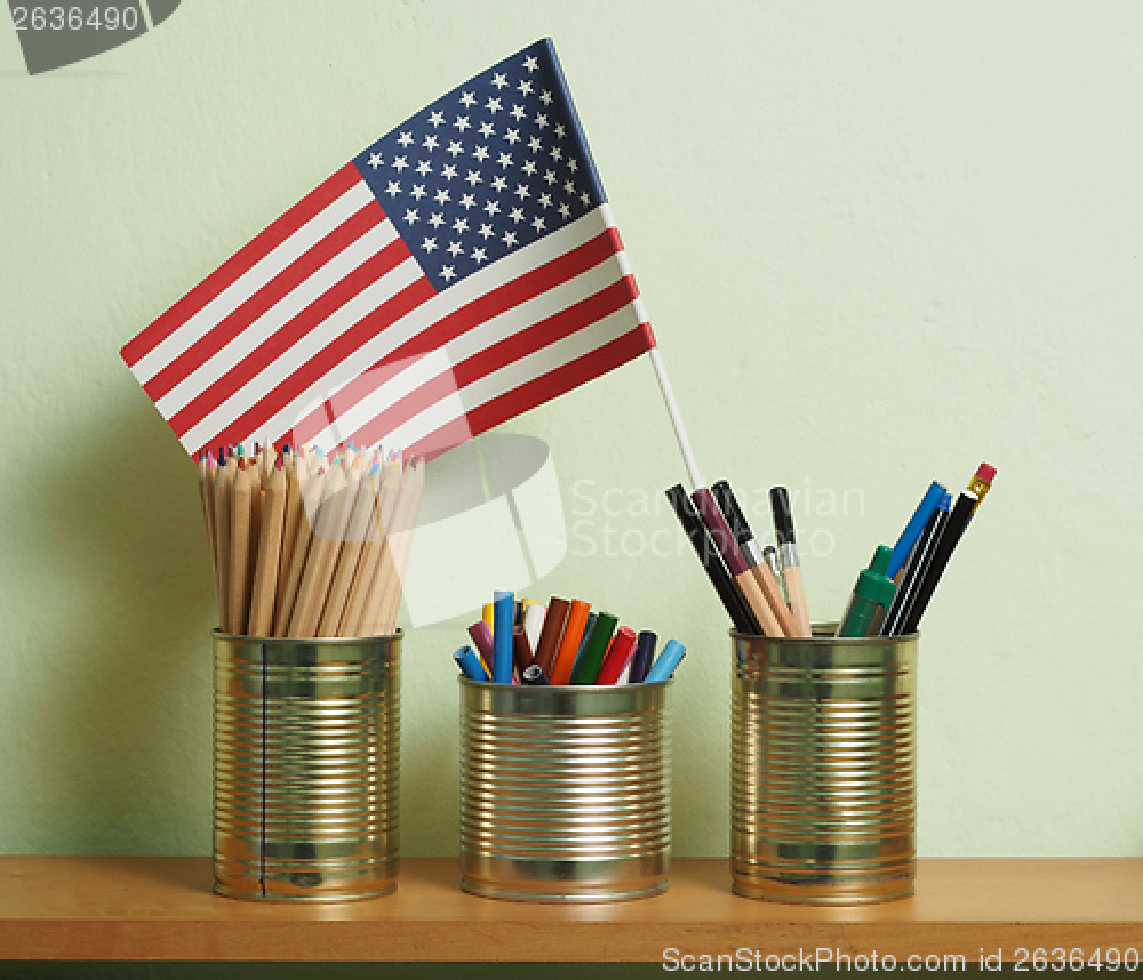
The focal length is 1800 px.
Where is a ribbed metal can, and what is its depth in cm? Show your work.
Pixel: (824, 768)
Endpoints: (824, 636), (824, 903)
Span in pixels = 903 - 636 = 267 px
True span ≈ 10.9 cm
Depth = focal length * true span / span in pixels = 1800 * 10.9 / 267 = 73.5 cm
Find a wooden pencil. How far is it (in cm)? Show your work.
Pixel: (268, 556)
Endpoints: (259, 636), (280, 458)
Span in pixels = sqrt((280 - 259)^2 + (636 - 458)^2) = 179 px
True span ≈ 7.3 cm
Depth = focal length * true span / span in pixels = 1800 * 7.3 / 179 = 73.4 cm
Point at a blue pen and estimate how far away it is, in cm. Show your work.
Pixel: (915, 528)
Endpoints: (888, 576), (938, 483)
Span in pixels = sqrt((938 - 888)^2 + (576 - 483)^2) = 106 px
True span ≈ 4.5 cm
Depth = focal length * true span / span in pixels = 1800 * 4.5 / 106 = 76.4 cm
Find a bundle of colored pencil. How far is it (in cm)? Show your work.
Pixel: (309, 540)
Endpoints: (209, 537), (410, 540)
Span in pixels = sqrt((410 - 209)^2 + (540 - 537)^2) = 201 px
True span ≈ 8.2 cm
Depth = focal length * true span / span in pixels = 1800 * 8.2 / 201 = 73.4 cm
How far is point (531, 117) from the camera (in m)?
0.765
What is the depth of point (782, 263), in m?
0.834
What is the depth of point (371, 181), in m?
0.769
